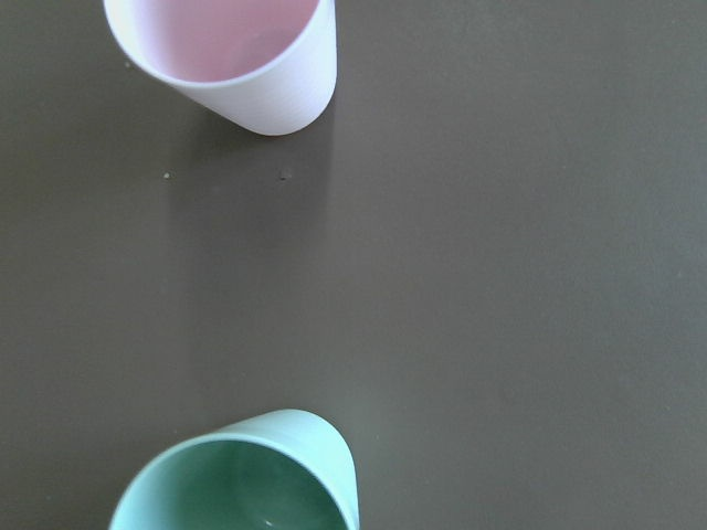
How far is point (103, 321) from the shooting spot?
0.809 ft

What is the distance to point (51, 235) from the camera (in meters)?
0.25

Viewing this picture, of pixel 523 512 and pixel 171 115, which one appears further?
pixel 171 115

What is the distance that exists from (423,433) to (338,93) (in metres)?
0.16

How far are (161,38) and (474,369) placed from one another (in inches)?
7.38

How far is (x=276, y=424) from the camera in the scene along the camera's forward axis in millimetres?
193

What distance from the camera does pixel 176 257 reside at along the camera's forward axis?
24.5 centimetres

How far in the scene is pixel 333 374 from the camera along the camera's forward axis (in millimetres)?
233

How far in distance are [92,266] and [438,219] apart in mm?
168

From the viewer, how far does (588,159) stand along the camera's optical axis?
0.23 m

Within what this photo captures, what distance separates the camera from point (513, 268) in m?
0.23

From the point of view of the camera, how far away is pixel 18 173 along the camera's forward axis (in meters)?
0.26

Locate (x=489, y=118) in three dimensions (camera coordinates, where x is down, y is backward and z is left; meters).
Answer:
(-0.066, -0.233, -0.062)

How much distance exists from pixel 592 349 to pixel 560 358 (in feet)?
0.05

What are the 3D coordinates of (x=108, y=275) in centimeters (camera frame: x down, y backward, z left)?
(0.6, -24.8, 11.9)

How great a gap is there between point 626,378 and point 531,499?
0.07 metres

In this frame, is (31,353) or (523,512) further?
(31,353)

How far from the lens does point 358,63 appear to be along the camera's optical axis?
9.52 inches

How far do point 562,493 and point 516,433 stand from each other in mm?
31

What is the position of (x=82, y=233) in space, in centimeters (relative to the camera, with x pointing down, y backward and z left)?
(-1.5, -25.1, 13.4)
